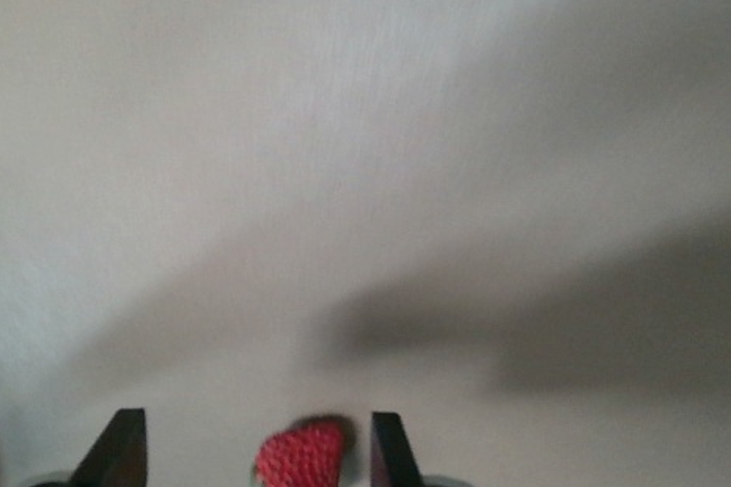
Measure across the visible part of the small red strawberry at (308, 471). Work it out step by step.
Physical size ≈ 2.9 cm
Edge pixels: (255, 460), (338, 478)
Size in the image = √((338 - 255)² + (478 - 460)²) = 85 px
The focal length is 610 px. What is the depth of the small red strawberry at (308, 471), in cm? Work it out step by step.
Depth = focal length × physical size / size in the image = 610 × 2.9 / 85 = 20.8 cm
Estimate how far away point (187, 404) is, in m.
0.25
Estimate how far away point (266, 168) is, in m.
0.20
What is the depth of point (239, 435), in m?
0.24
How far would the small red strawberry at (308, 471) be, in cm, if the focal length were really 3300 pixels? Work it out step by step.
Depth = focal length × physical size / size in the image = 3300 × 2.9 / 85 = 112.6 cm
